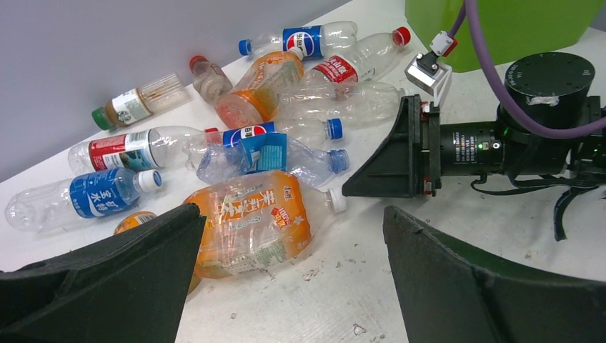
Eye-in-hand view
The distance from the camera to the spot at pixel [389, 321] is 32.4 centimeters.
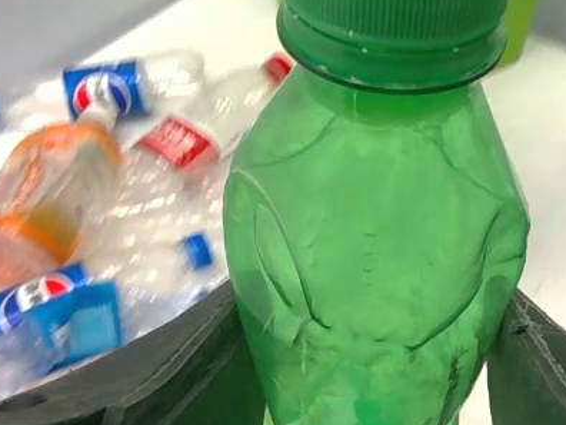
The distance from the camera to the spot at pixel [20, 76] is 74.4 centimeters.
